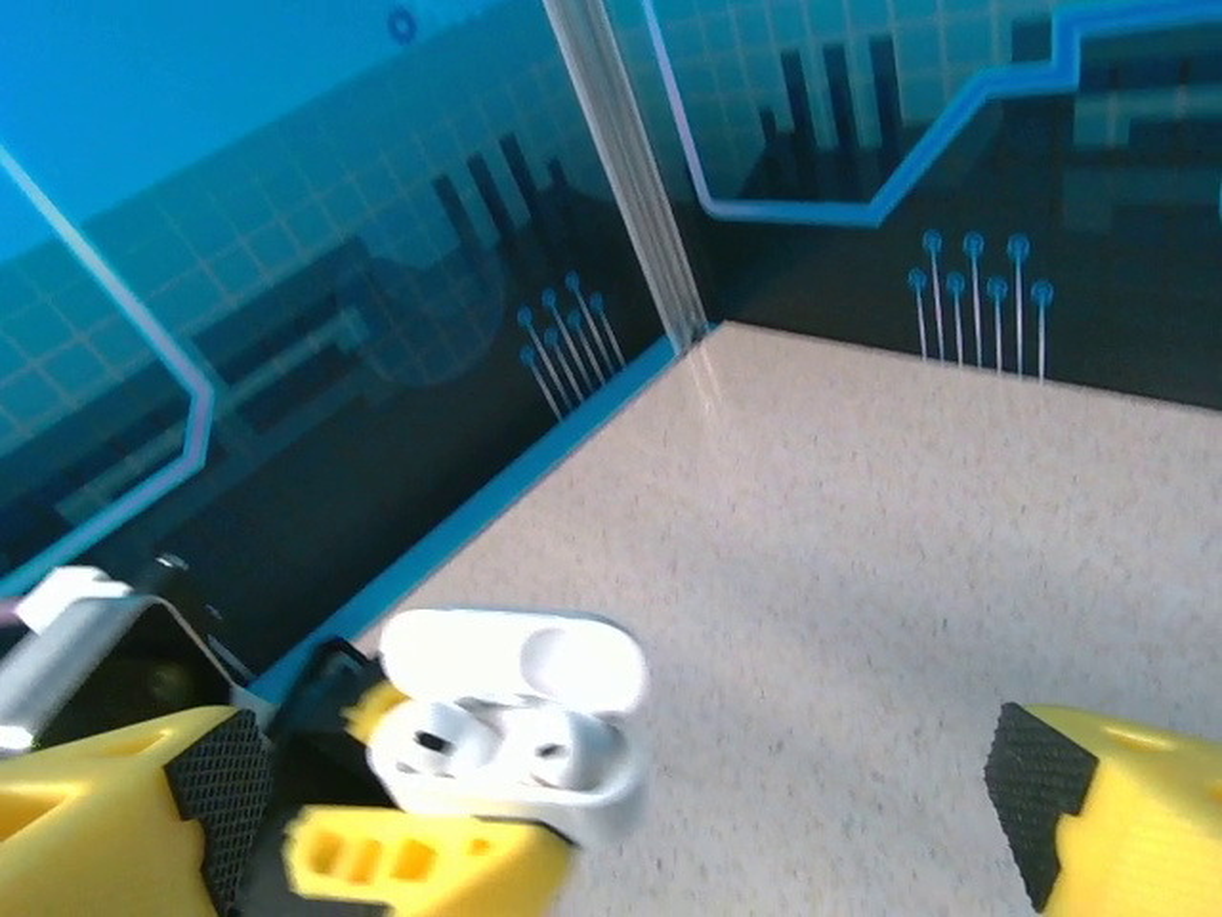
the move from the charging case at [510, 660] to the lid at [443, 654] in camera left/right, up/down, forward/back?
Left by 15 mm, up by 0 mm, forward by 4 mm

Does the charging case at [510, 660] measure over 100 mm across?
No

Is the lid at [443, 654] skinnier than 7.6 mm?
No

